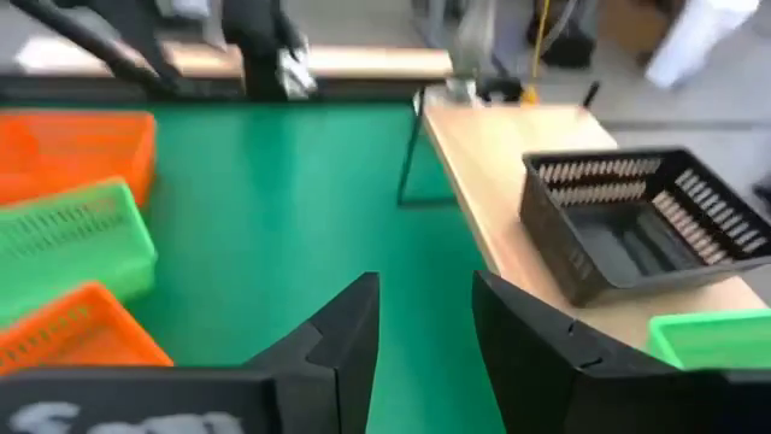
| the orange basket at (x=81, y=332) depth along approach from the fingertips (m) | 0.171 |
| L/R offset from the jaws to the green basket at (x=76, y=240) (m) | left: 0.329 |
| the orange basket at (x=81, y=332) side relative to gripper (left/right) | left |
| Hand cam up/down from the gripper axis for the orange basket at (x=81, y=332) | down |
